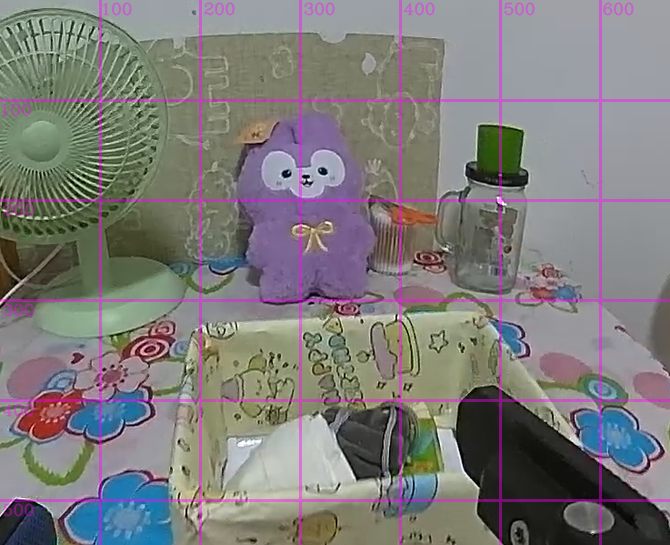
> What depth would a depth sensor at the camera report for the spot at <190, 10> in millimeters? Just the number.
593
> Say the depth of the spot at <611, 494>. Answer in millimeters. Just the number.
69
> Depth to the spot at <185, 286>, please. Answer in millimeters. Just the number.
632
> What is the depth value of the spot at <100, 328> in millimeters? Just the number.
528
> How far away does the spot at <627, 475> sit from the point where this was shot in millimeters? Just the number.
355
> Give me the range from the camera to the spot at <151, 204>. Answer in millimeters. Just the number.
674
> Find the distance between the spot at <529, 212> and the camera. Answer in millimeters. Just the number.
764
